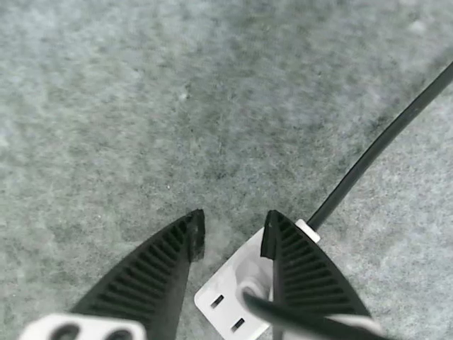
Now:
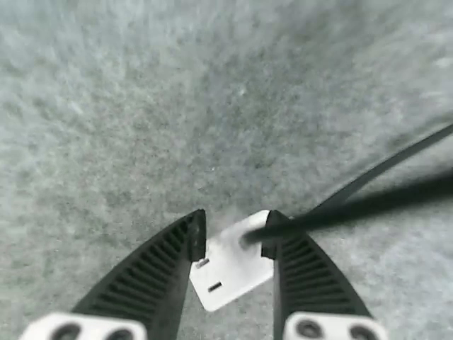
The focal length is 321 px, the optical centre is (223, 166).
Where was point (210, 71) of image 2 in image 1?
[144, 76]
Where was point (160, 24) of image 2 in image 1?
[75, 31]
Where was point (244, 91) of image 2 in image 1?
[188, 93]
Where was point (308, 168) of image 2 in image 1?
[279, 172]
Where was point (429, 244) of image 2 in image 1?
[437, 239]
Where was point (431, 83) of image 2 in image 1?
[413, 51]
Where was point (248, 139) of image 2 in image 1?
[202, 148]
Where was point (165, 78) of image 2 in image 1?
[94, 93]
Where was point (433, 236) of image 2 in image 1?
[441, 230]
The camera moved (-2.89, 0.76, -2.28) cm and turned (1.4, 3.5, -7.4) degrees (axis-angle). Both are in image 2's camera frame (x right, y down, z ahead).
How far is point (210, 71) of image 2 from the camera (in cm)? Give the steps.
In image 1: (144, 76)
Lens distortion: small
With the camera's turn undone = (144, 76) rotated by (-1.4, -3.5, 7.4) degrees = (136, 72)
Shift in x = 136 - 210 = -74 px
Pixels from centre = 136 - 223 = -87 px
Depth = (focal length * move right - pixels from centre * move ahead) / shift = (321 * (-2.89) - (-87) * (-2.28)) / (-74) = (-927.69 - 198.36) / (-74) = -1126.05 / (-74) = 15.2 cm
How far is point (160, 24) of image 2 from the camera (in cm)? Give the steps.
In image 1: (75, 31)
Lens distortion: small
With the camera's turn undone = (75, 31) rotated by (-1.4, -3.5, 7.4) degrees = (71, 17)
Shift in x = 71 - 160 = -89 px
Pixels from centre = 71 - 223 = -152 px
Depth = (focal length * move right - pixels from centre * move ahead) / shift = (321 * (-2.89) - (-152) * (-2.28)) / (-89) = (-927.69 - 346.56) / (-89) = -1274.25 / (-89) = 14.3 cm
